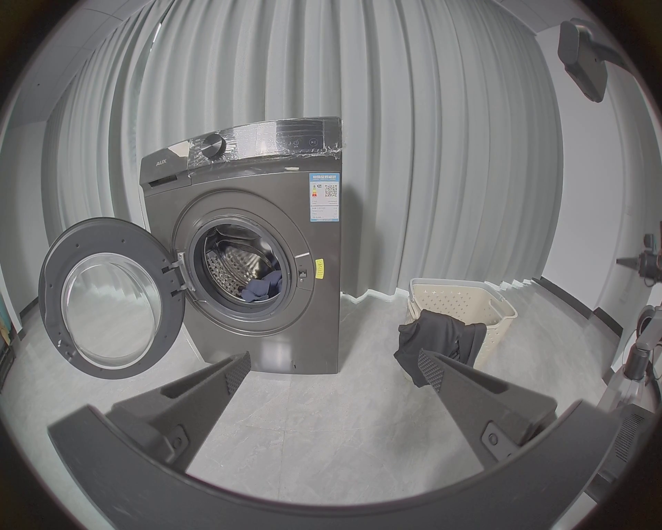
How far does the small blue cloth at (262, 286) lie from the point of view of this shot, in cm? around 62.9 cm
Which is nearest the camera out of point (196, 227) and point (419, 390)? point (196, 227)
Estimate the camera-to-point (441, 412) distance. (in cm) around 45.8 cm
